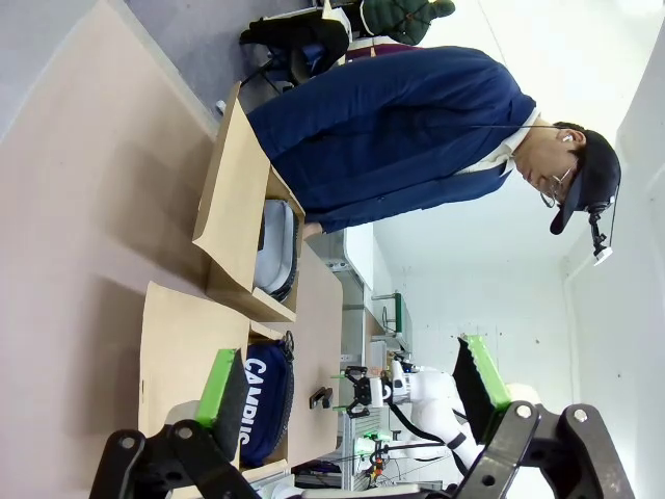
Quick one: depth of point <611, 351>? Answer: 2.237 m.
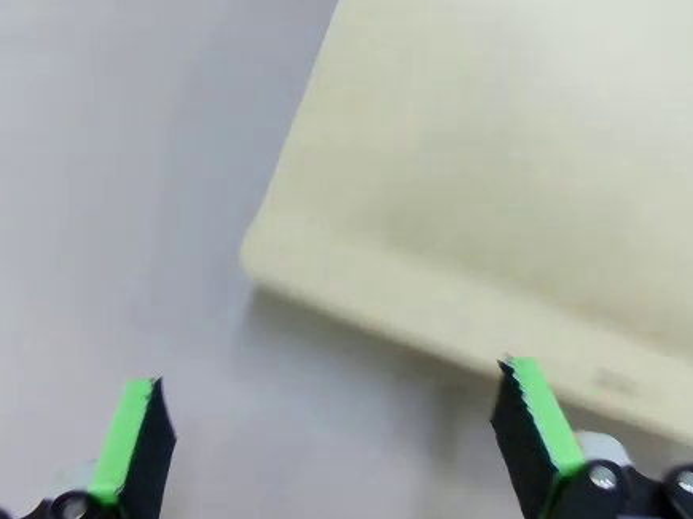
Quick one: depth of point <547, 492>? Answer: 0.104 m.
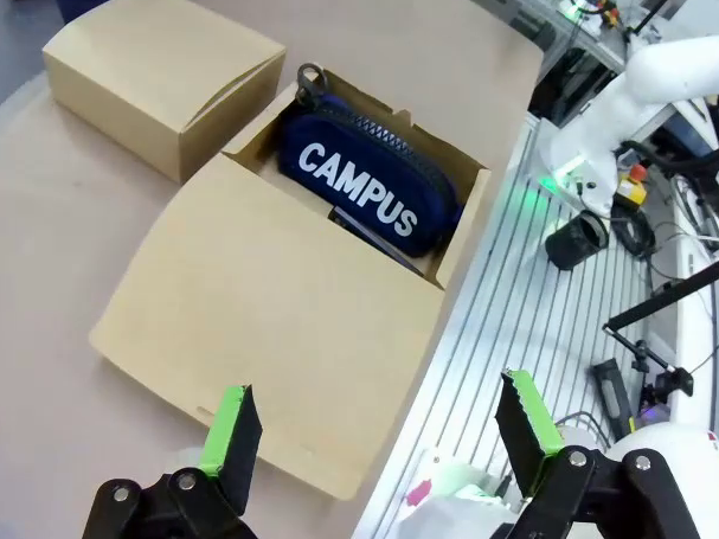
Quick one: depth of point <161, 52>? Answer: 0.400 m.
